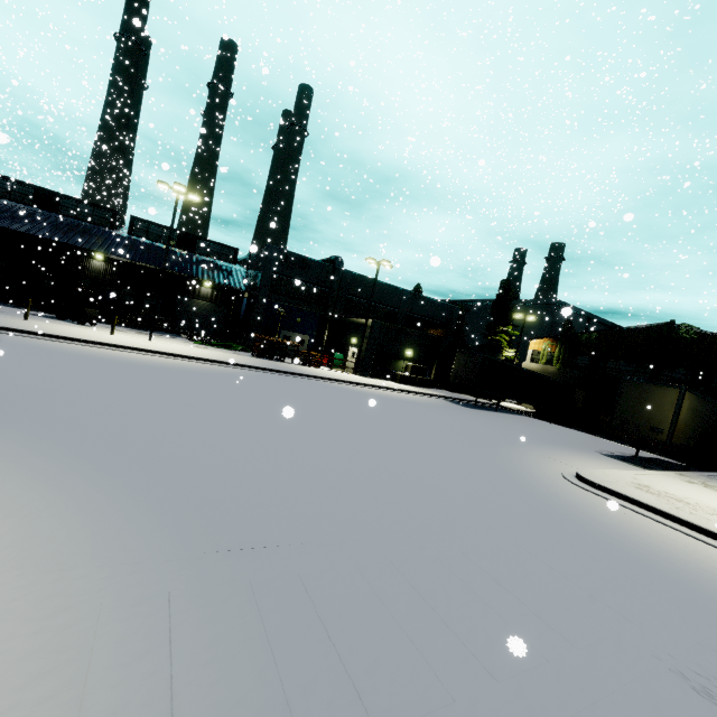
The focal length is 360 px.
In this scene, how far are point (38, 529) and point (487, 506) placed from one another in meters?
7.73

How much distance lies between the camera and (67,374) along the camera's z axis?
11438mm

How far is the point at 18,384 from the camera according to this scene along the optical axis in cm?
936

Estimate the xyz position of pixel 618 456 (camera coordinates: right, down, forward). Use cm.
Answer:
(1411, 531, 1942)

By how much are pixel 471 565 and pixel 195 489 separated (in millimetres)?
4530

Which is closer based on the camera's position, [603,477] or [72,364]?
[603,477]

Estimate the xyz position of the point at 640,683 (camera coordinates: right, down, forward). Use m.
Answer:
(3.01, 3.48, 3.83)

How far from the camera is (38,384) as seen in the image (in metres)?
9.73

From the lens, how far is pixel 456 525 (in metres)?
6.68

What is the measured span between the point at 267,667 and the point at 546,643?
3.18 meters

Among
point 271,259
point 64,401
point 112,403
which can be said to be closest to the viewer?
point 64,401

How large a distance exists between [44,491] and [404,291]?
38.8m

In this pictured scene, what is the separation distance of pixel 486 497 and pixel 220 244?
41.0 metres

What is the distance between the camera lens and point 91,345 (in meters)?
17.6

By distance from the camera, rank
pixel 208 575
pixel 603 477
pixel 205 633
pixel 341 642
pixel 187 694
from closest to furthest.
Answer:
pixel 187 694
pixel 205 633
pixel 341 642
pixel 208 575
pixel 603 477

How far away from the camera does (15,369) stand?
1077 centimetres

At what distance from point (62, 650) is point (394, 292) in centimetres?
3985

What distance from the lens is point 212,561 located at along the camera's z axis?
4289 mm

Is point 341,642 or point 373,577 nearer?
point 341,642

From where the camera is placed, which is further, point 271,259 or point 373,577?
point 271,259

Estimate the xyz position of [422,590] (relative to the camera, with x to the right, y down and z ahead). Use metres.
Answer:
(0.82, 2.97, 4.58)

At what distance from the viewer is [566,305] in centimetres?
5528

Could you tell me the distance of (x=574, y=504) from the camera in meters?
9.46
